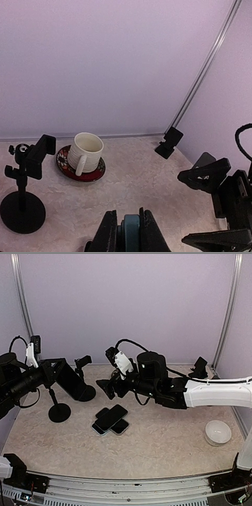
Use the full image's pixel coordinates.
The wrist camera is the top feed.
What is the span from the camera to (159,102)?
2.795 feet

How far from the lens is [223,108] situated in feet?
2.652

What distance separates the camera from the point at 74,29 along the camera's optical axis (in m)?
0.460

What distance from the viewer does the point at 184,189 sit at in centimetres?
67.1

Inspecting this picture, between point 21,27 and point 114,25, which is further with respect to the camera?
point 114,25

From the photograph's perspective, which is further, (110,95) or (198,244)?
(110,95)

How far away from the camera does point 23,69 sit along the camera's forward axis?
0.450m

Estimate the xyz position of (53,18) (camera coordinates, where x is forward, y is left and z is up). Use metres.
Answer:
(0.411, 0.192, 0.284)

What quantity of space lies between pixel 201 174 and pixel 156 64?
559 millimetres

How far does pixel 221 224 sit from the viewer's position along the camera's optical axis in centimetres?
52.8

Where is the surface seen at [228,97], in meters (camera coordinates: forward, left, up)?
(0.787, -0.486, 0.136)

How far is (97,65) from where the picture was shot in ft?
1.886

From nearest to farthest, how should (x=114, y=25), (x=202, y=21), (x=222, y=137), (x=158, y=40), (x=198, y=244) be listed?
(x=198, y=244) < (x=114, y=25) < (x=158, y=40) < (x=202, y=21) < (x=222, y=137)

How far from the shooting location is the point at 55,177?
0.494 meters

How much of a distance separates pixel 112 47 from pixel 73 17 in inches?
6.60

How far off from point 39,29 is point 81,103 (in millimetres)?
293

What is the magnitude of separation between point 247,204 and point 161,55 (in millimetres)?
634
